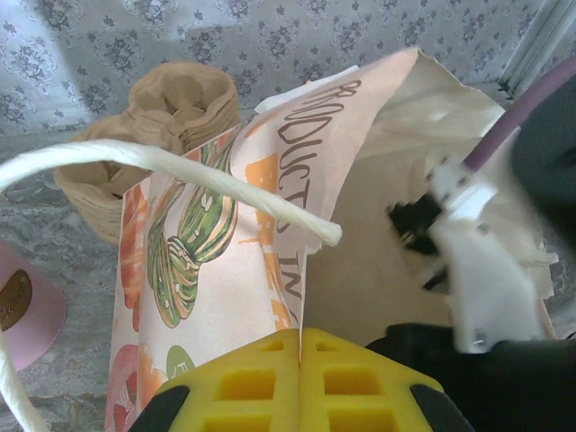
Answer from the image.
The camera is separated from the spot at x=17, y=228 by 0.434 m.
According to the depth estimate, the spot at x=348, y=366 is 0.070 m from the camera.
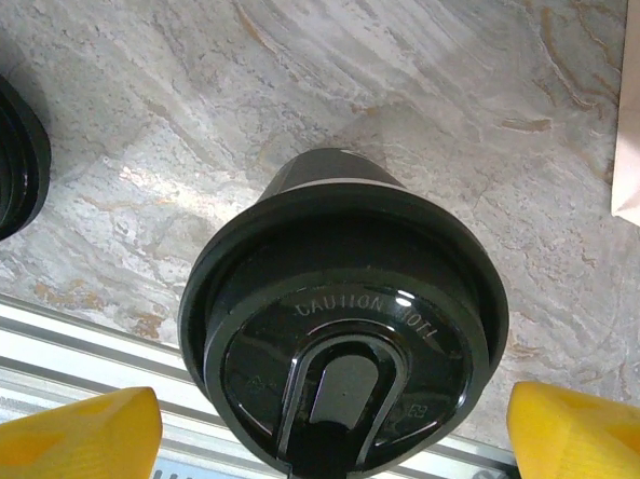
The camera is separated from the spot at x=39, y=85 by 0.193 m.
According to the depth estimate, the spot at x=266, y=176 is 0.212 m from the camera.
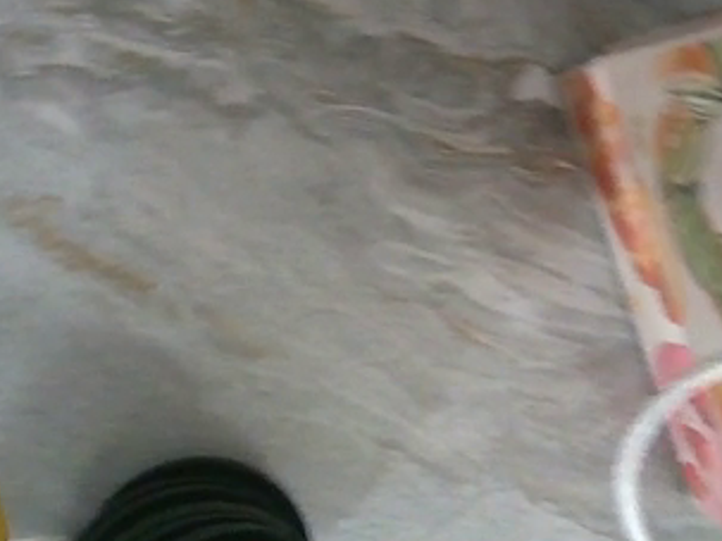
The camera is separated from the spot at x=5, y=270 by 0.368 m.
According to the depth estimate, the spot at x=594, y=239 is 0.421 m from the camera.
